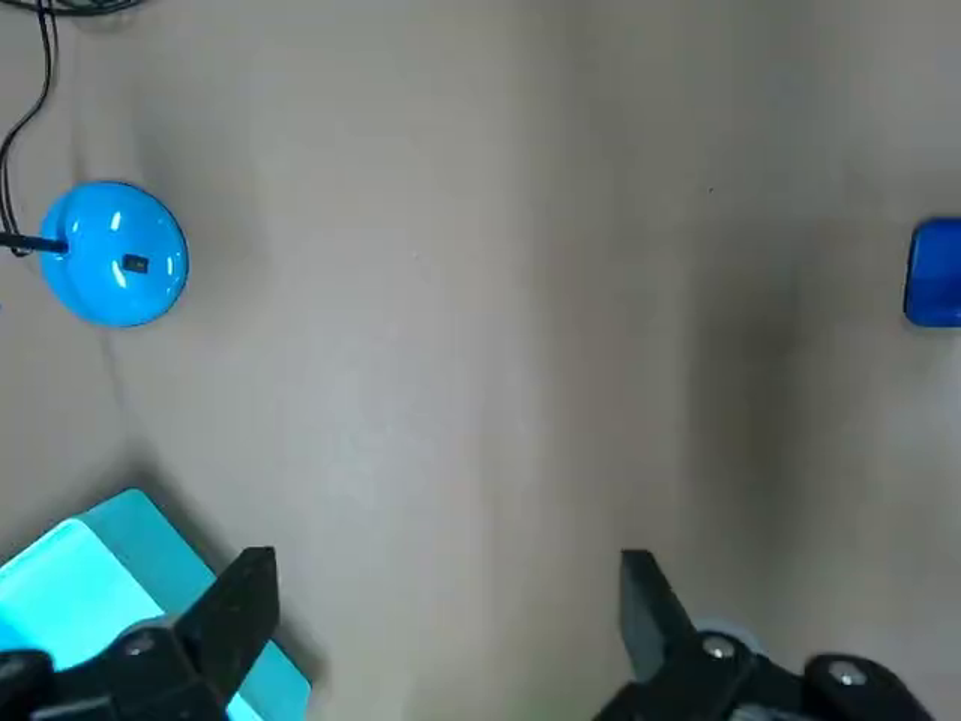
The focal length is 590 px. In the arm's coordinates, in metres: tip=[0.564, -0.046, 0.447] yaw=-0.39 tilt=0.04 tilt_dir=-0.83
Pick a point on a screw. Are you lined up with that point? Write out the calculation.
Screw: pixel (846, 672)
Where the gripper would land: (464, 354)
Offset right in the picture ≈ 0.063 m
Offset up in the picture ≈ 0.013 m, ignoring height (the point only appears below the landing spot because of the viewpoint)
Picture right, in the arm's axes = (cos(yaw), sin(yaw)) = (cos(-0.39), sin(-0.39)) = (0.925, -0.380)
Picture up, in the arm's axes = (-sin(yaw), cos(yaw)) = (0.380, 0.925)
Move = offset right × picture right + offset up × picture up = 0.063 × (0.925, -0.380) + 0.013 × (0.380, 0.925) = (0.063, -0.012) m
New position = tip + move = (0.564, -0.046) + (0.063, -0.012) = (0.627, -0.058) m
Distance to move = √(0.063² + (-0.012)²) = 0.064 m
Lined up (within 0.02 m)? 0.064 ≥ 0.02, so no
